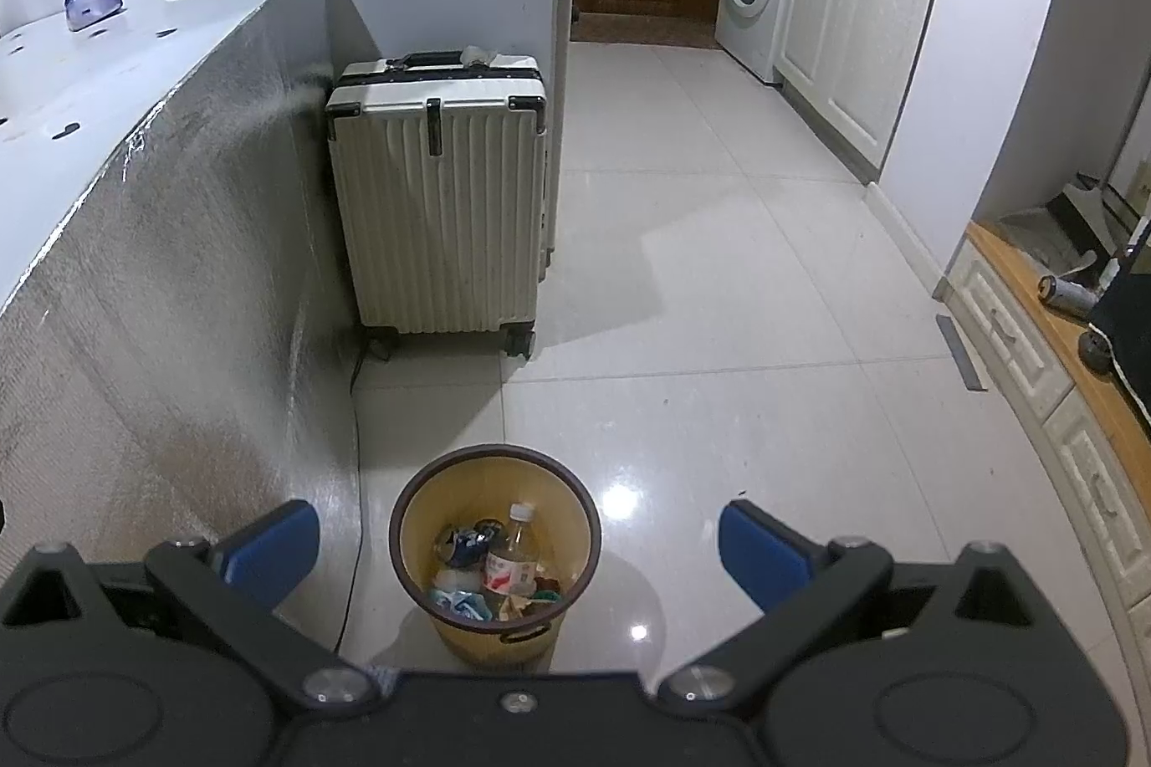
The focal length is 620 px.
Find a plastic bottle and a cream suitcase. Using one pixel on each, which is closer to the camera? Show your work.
Plastic bottle: at (511, 559), depth ~ 80.9 cm
Cream suitcase: at (440, 199), depth ~ 98.8 cm
Comparison: 80.9 < 98.8
Closer to the camera: plastic bottle
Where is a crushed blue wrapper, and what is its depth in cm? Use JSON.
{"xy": [465, 542], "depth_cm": 81.1}
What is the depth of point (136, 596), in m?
0.076
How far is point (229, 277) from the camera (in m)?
0.543
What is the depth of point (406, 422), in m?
1.132
